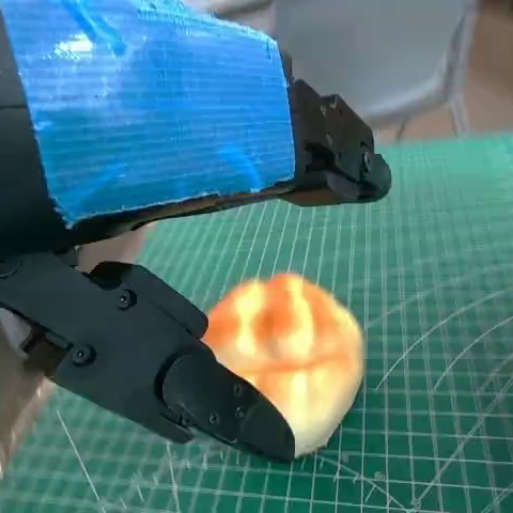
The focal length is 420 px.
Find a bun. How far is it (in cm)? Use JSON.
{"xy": [290, 358], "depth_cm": 16.1}
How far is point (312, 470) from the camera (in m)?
0.167
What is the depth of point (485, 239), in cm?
24.5
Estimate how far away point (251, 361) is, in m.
0.161
